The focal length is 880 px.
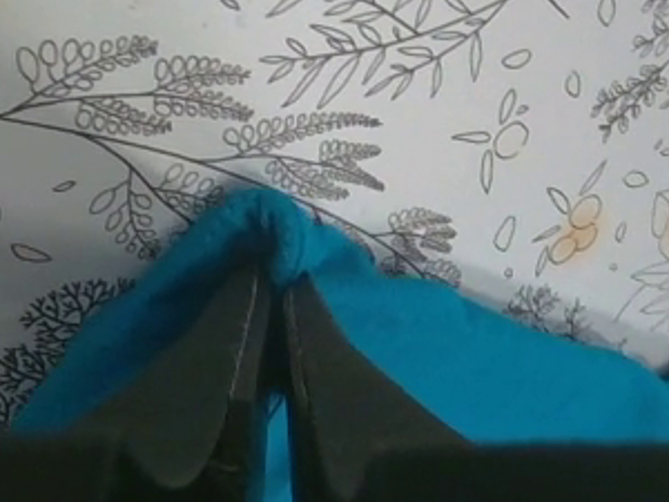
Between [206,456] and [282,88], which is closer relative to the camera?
[206,456]

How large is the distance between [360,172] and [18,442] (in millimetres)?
121

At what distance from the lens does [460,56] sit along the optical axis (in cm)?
14.7

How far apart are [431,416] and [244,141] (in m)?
0.064

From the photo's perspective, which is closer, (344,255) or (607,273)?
(344,255)

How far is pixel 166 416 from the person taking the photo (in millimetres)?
83

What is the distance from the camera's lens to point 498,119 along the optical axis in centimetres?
16.2

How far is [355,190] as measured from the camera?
0.501 ft

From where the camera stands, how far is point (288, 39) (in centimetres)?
12.7

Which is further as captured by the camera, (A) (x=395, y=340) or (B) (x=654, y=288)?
(B) (x=654, y=288)

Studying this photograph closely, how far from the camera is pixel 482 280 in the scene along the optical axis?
188 millimetres

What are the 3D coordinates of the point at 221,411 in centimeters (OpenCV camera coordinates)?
(-1.1, 1.5, 8.6)

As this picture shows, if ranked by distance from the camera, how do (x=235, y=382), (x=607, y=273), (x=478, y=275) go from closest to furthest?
(x=235, y=382) < (x=478, y=275) < (x=607, y=273)

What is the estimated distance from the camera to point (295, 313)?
0.120 meters

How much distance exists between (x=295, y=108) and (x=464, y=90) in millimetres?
34

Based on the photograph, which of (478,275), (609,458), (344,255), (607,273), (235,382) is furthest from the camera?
(607,273)

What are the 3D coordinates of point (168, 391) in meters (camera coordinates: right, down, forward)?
(-0.017, 0.014, 0.091)

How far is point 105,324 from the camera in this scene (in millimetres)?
137

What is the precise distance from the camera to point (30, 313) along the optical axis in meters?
0.132

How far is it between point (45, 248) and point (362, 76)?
0.056 m

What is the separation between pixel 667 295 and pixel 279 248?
0.438 ft

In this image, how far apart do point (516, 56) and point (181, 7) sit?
66 mm

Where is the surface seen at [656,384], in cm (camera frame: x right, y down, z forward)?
(8.7, 3.6, 24.5)
